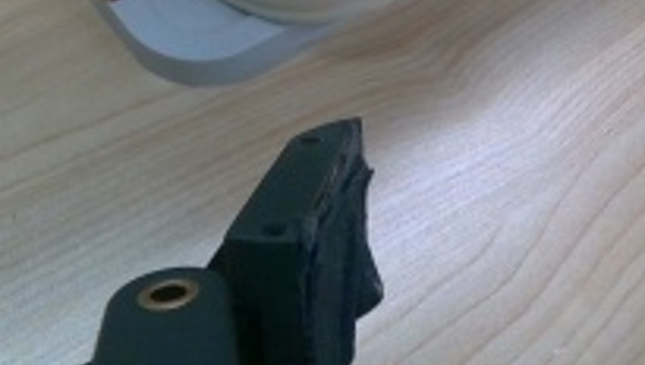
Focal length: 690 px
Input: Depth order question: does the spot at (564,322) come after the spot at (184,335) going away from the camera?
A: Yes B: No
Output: A
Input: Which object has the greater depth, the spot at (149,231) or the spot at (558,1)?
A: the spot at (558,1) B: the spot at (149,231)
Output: A
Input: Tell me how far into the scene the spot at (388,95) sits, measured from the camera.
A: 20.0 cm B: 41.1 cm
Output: A
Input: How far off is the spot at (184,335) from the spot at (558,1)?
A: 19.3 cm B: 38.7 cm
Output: A
